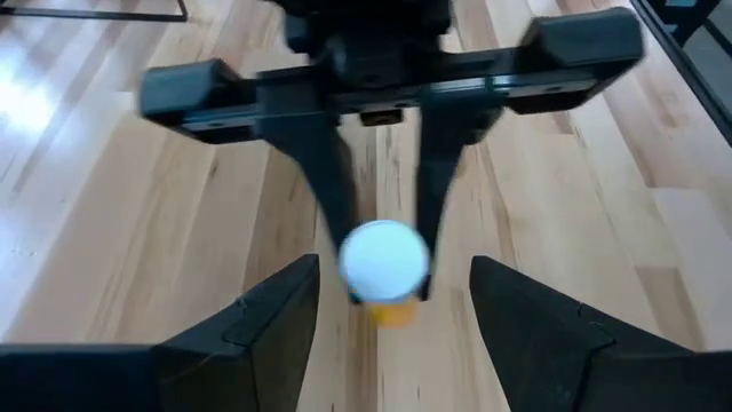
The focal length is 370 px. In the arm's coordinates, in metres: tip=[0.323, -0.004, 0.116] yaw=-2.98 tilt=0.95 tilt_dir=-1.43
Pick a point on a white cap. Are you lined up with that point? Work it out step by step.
White cap: at (384, 255)
Where the gripper would land if lowered vertically: (402, 273)
Gap right in the image ≈ -0.006 m
Gap up in the image ≈ 0.003 m
Image right, in the arm's axes = (cos(yaw), sin(yaw)) = (cos(-2.98), sin(-2.98)) = (-0.987, -0.161)
Image up, in the arm's axes = (-sin(yaw), cos(yaw)) = (0.161, -0.987)
Move = gap right × image right + gap up × image up = -0.006 × (-0.987, -0.161) + 0.003 × (0.161, -0.987) = (0.006, -0.002) m
Target = tip + move = (0.323, -0.004) + (0.006, -0.002) = (0.329, -0.006) m
Length of the move = √(0.006² + (-0.002)²) = 0.006 m
Lined up (within 0.02 m)? 0.006 < 0.02, so yes
